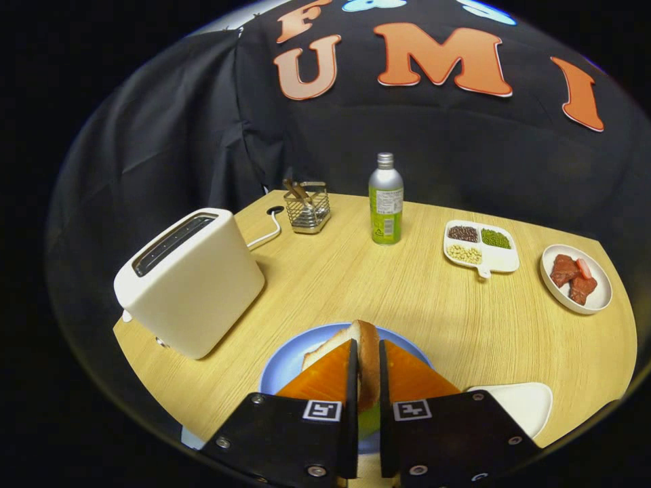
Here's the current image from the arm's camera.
Of the two, pixel (504,316) and the metal cap at (386,160), which one is farther back?
metal cap at (386,160)
Give the depth of the white toaster at (190,288) relative to the camera. Use millimeters. Leave out the unit.
234
I'd like to know the distance between the metal cap at (386,160) and the round blue plate at (282,366). Use millimeters. Leave out the unit.
387
